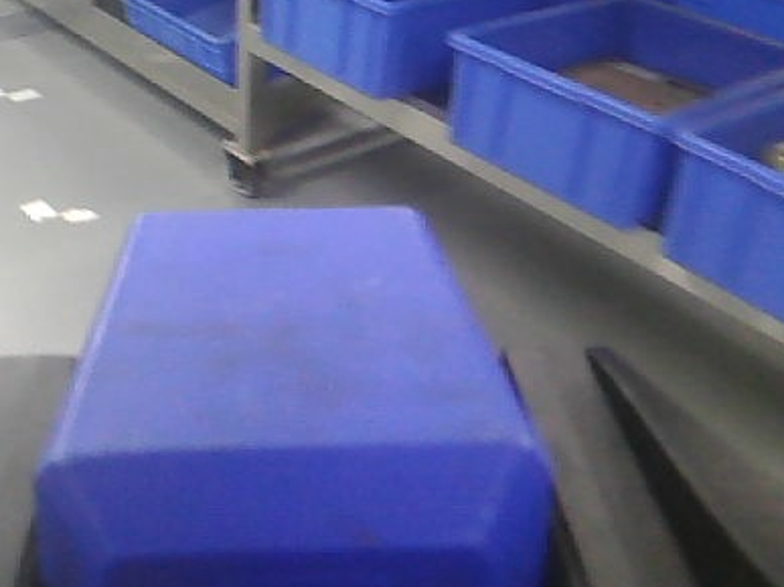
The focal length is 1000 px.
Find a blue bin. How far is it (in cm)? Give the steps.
Position in the image: (296, 472)
Edges: (53, 437), (535, 437)
Apparent size = 535 - 53 = 482 px
True size: about 4.0 cm
Depth = focal length * true size / apparent size = 1000 * 4.0 / 482 = 8.3 cm
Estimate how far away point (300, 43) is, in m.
1.757
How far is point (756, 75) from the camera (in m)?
1.566
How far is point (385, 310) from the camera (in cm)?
10.3
